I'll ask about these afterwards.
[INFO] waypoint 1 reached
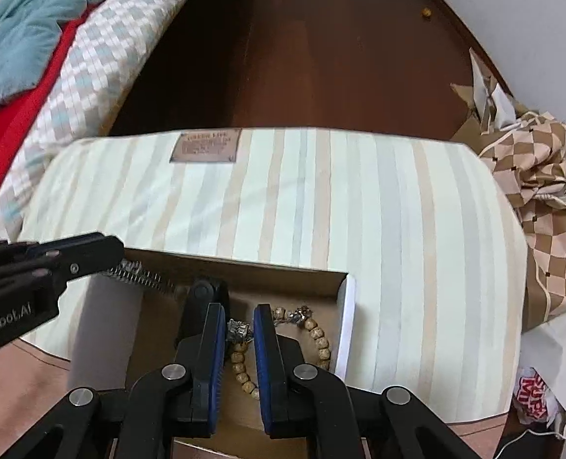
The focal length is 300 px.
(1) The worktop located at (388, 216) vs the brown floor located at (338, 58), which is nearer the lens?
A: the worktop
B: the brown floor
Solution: A
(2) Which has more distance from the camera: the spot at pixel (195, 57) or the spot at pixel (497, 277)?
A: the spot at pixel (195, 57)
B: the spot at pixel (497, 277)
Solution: A
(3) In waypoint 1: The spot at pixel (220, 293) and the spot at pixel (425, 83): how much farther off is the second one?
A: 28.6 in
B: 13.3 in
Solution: A
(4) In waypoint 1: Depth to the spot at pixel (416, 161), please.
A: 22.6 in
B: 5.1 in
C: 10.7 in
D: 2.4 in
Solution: C
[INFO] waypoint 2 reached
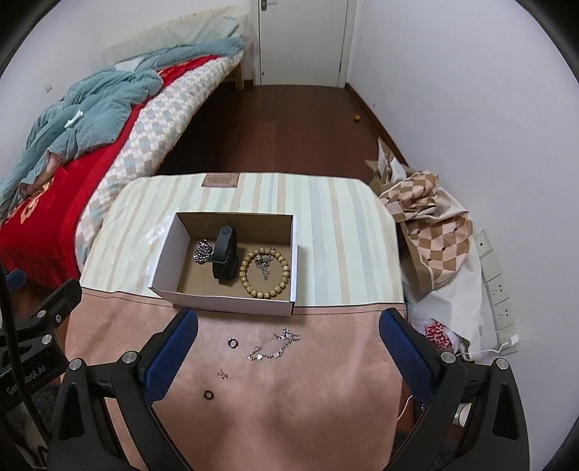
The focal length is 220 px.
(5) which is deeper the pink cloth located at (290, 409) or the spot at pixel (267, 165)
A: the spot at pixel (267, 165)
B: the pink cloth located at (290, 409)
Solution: A
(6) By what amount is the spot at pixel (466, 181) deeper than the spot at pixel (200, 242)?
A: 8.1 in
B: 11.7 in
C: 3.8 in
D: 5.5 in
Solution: B
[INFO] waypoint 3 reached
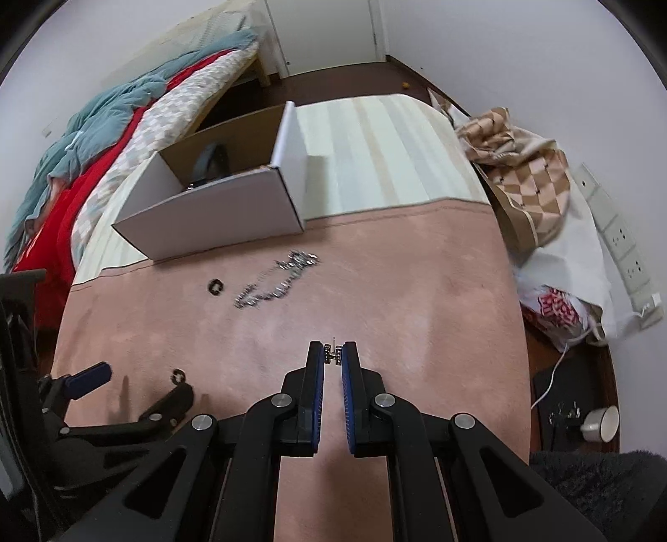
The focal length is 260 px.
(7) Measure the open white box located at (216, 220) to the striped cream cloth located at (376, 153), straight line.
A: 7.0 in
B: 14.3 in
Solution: A
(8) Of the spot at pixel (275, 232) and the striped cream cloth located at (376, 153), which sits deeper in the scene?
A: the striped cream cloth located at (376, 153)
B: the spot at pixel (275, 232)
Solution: A
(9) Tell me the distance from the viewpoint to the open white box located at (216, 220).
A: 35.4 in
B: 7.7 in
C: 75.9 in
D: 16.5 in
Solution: B
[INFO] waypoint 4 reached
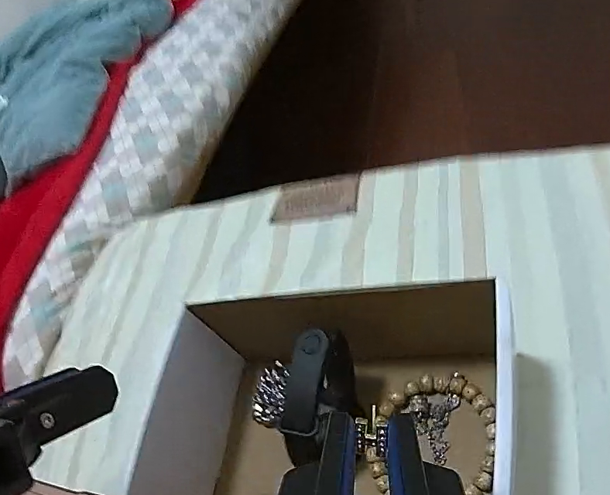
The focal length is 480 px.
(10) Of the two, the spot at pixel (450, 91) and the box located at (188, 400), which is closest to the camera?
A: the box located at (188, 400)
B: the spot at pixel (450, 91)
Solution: A
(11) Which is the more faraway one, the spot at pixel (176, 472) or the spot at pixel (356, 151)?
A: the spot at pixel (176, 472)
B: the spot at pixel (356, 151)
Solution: B
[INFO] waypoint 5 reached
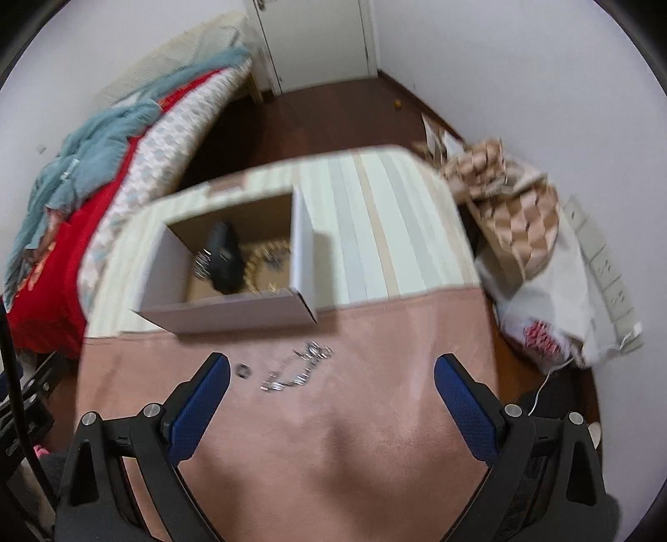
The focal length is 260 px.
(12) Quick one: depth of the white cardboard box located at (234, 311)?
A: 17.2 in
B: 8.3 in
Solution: B
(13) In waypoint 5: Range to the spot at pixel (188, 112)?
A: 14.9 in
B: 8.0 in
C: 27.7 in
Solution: C
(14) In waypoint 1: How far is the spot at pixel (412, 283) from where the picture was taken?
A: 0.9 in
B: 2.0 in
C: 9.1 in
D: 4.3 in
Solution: C
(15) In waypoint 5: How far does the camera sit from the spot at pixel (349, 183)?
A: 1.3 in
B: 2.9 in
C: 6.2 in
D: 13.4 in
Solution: D
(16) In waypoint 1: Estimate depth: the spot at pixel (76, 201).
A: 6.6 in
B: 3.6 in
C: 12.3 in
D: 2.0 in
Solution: C
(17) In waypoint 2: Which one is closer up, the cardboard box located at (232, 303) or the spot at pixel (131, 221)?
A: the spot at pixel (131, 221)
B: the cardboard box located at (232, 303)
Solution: B
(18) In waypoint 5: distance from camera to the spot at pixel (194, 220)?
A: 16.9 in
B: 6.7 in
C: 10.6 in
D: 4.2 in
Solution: C
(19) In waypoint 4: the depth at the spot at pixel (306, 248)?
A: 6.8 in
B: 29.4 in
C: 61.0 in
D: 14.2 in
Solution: D
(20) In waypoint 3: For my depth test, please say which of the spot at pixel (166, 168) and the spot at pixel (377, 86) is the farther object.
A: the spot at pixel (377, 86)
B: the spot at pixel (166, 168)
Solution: A
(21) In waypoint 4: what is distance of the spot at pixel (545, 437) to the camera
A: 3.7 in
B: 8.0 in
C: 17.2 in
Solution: B
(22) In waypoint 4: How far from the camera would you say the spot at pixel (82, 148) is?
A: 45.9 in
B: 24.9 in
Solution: B
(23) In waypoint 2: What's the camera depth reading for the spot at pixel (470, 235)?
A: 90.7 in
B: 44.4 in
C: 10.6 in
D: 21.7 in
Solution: D
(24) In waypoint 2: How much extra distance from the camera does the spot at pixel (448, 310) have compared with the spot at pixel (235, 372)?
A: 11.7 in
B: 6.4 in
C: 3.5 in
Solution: A
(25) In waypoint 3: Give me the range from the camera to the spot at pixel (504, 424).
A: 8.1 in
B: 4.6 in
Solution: B
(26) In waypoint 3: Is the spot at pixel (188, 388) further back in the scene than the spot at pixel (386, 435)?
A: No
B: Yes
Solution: B
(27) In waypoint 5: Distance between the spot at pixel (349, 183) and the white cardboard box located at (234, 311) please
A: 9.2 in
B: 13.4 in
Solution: A
